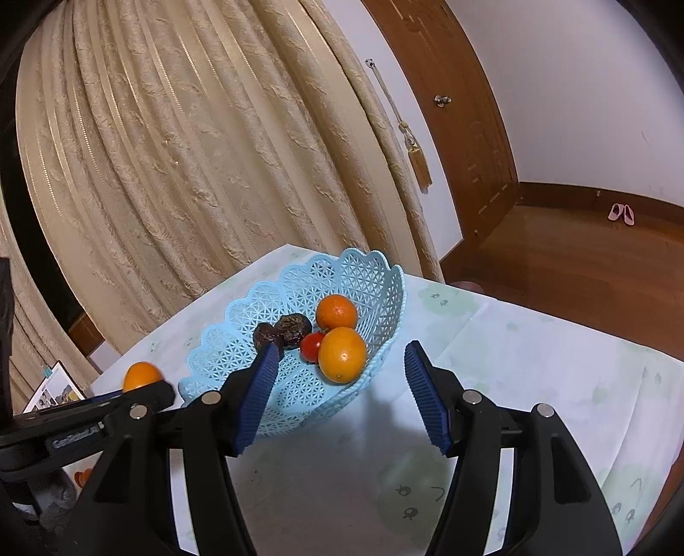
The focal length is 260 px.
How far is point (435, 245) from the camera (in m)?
1.295
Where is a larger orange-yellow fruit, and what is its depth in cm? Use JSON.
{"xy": [342, 355], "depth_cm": 18.0}
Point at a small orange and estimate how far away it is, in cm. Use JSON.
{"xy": [337, 312], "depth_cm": 23.2}
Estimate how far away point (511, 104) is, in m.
1.346
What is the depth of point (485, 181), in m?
1.472
